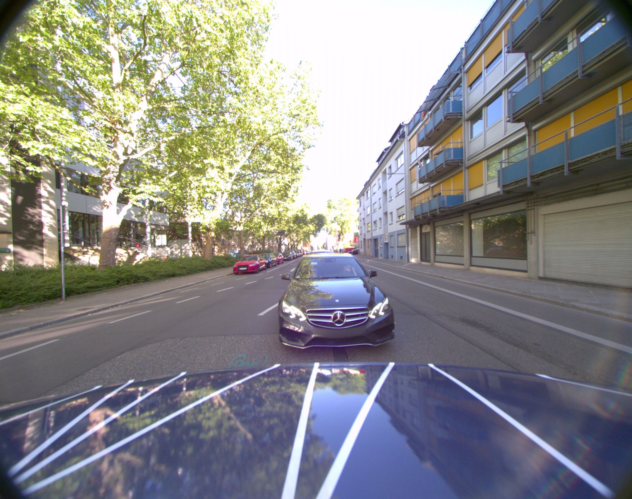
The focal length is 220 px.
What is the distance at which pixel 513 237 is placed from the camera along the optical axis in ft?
54.8

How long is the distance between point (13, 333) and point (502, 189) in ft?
50.1

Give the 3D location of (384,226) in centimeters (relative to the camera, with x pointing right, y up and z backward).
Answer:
(903, 337, -2996)

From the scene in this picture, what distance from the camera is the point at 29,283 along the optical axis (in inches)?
284

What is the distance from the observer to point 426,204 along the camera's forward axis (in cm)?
1501

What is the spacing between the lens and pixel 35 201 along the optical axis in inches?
520

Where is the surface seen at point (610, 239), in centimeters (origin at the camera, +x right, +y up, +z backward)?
(882, 38, -667)

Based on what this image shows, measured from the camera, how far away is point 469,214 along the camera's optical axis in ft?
41.9

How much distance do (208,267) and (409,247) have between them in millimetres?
17874

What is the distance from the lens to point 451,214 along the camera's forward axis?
14.2 meters

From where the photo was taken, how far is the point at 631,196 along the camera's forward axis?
619cm

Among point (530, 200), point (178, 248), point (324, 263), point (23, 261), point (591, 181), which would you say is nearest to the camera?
point (324, 263)

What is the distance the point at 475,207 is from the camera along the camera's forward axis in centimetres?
1095

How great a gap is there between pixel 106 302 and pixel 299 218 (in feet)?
101

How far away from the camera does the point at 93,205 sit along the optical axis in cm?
2120

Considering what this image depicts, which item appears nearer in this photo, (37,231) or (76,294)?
(76,294)

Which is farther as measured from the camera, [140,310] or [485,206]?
[485,206]

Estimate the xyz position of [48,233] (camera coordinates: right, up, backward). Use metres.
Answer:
(-16.62, 1.13, -13.70)

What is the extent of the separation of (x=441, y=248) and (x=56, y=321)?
19.7m

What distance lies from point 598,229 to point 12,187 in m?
26.2

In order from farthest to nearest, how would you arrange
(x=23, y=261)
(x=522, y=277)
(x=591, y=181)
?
(x=23, y=261) → (x=522, y=277) → (x=591, y=181)

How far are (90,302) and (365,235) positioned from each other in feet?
130

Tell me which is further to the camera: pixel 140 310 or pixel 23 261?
pixel 23 261
